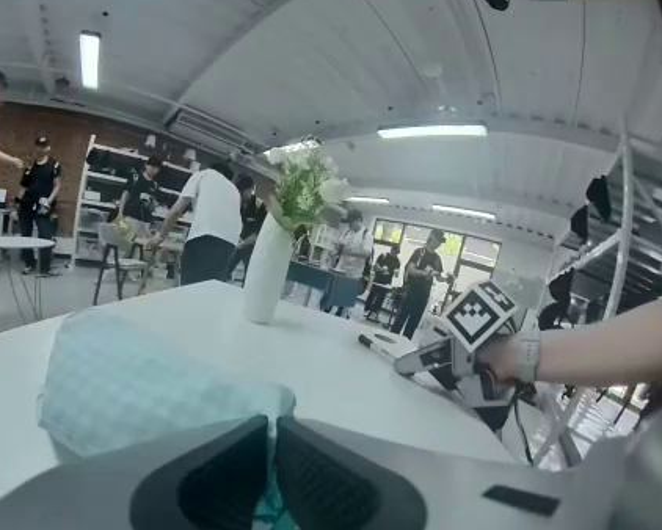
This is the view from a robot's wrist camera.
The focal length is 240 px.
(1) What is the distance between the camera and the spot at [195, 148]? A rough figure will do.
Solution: 151 inches.
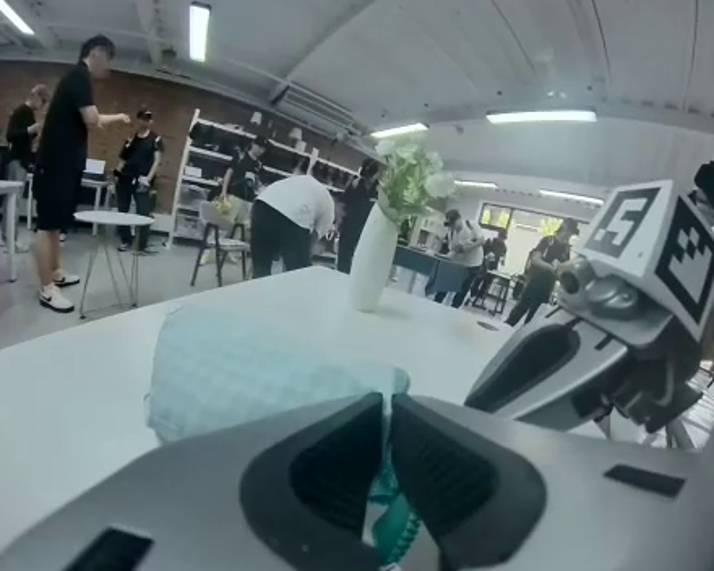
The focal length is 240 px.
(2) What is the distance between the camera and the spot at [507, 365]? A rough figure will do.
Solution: 6 inches.
